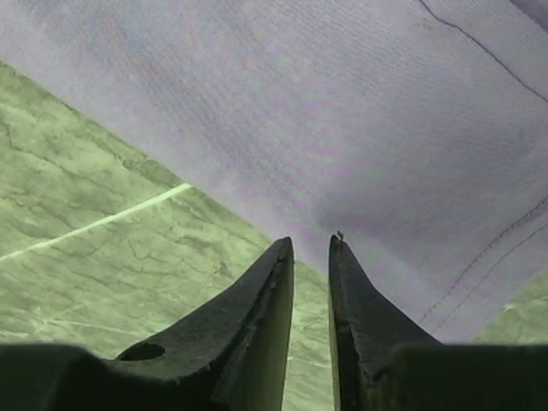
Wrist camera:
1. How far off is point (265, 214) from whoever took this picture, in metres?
0.179 m
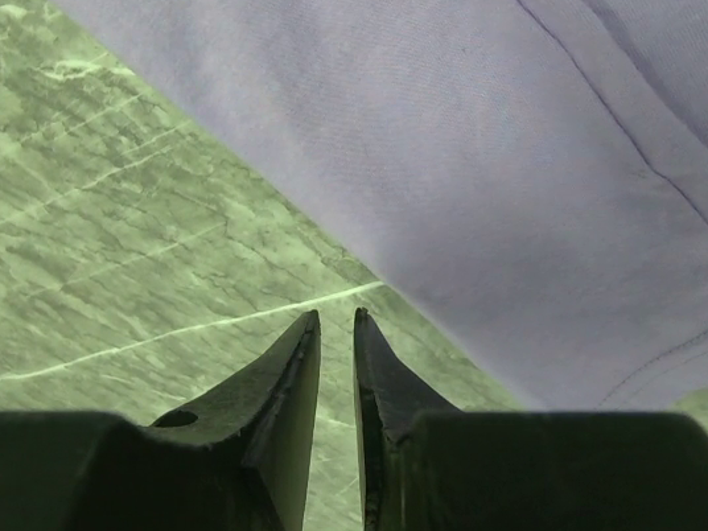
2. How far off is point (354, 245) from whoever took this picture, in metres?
0.180 m
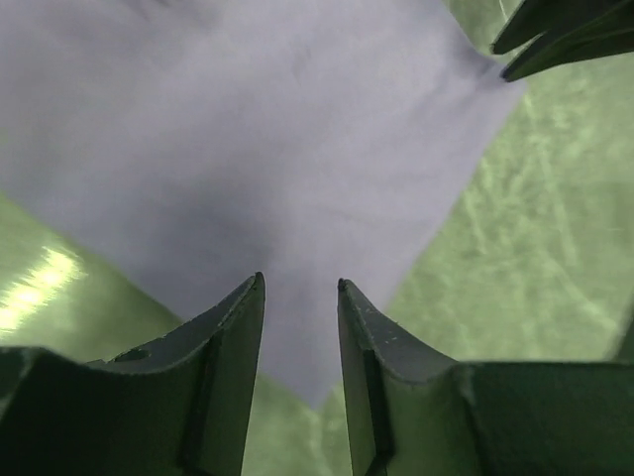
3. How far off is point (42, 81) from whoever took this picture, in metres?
0.168 m
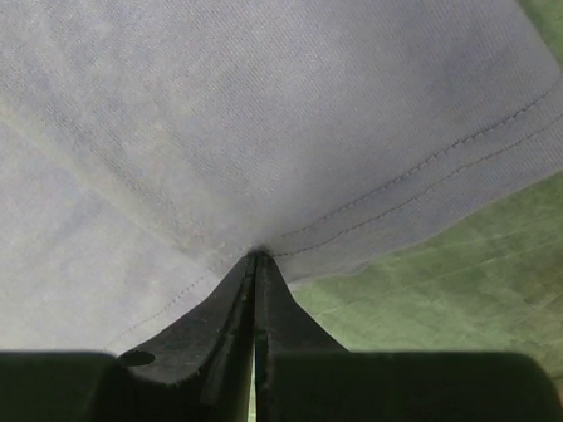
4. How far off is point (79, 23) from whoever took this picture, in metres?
0.109 m
